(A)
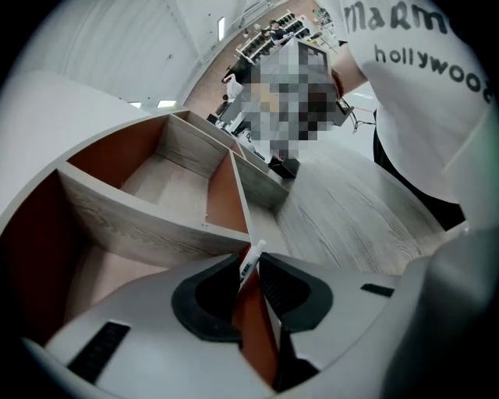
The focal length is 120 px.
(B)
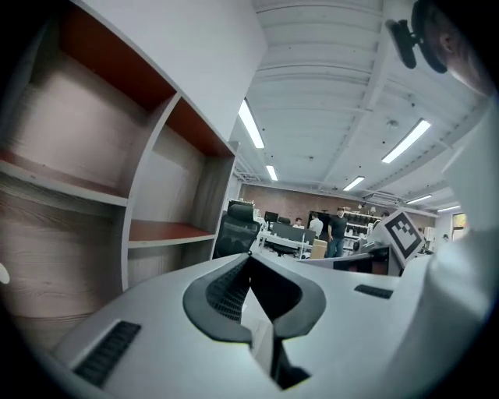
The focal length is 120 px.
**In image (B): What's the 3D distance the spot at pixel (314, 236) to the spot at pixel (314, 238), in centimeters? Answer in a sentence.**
The Euclidean distance from the spot at pixel (314, 236) to the spot at pixel (314, 238) measures 1.7 cm.

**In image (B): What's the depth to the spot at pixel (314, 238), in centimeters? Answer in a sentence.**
The spot at pixel (314, 238) has a depth from the camera of 186.4 cm.

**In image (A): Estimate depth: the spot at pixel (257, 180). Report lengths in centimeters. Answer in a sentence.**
The spot at pixel (257, 180) is at a depth of 45.4 cm.

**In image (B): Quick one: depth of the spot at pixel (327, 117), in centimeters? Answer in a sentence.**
Seen from the camera, the spot at pixel (327, 117) lies at a depth of 154.5 cm.

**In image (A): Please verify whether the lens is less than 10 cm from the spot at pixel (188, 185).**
Nope

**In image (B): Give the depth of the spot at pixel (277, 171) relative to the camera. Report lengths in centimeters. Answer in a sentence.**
Relative to the camera, the spot at pixel (277, 171) sits at a depth of 433.4 cm.

